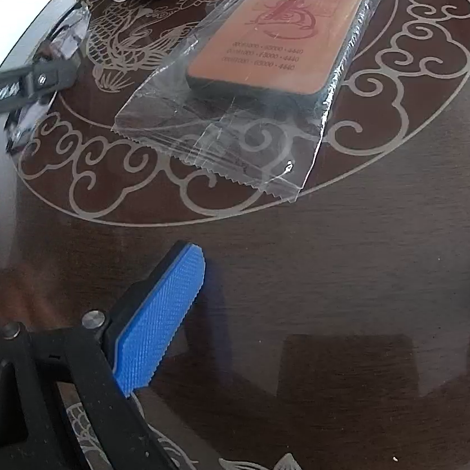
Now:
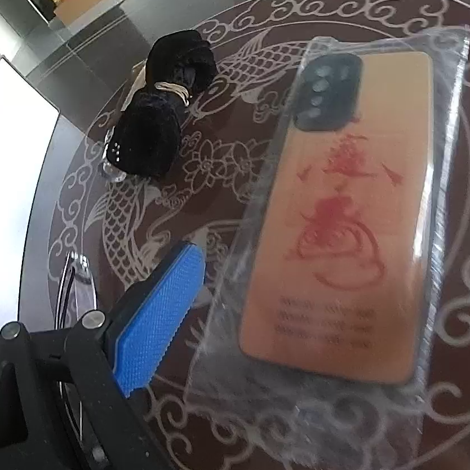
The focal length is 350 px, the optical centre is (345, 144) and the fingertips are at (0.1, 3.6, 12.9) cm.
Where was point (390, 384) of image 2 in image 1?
[302, 98]
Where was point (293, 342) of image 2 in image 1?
[232, 65]
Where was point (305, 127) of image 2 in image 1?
out of view
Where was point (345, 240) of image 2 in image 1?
[293, 17]
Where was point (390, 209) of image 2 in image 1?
[329, 7]
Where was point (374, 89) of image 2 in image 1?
out of view
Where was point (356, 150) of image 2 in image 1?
out of view
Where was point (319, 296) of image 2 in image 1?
[263, 41]
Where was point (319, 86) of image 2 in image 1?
out of view
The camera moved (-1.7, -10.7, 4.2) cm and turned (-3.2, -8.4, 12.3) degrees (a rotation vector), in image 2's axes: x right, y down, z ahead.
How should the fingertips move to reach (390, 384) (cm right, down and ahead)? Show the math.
Same point in image 1: (302, 98)
Lens distortion: too large to triangulate
Depth by eye ≈ 10.8 cm
Right of the camera ≈ 1.7 cm
Down from the camera ≈ 9.0 cm
From the fingertips = (right, down, depth) - fingertips = (1.7, 9.0, 10.8) - (0.1, 3.6, 12.9) = (1.6, 5.4, -2.1) cm
Would closing now pinch that exact spot? no
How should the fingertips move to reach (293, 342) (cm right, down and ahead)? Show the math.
Same point in image 1: (232, 65)
Lens distortion: too large to triangulate
Depth by eye ≈ 11.3 cm
Right of the camera ≈ -1.9 cm
Down from the camera ≈ 7.3 cm
From the fingertips = (right, down, depth) - fingertips = (-1.9, 7.3, 11.3) - (0.1, 3.6, 12.9) = (-2.0, 3.7, -1.6) cm
Would closing now pinch that exact spot? no
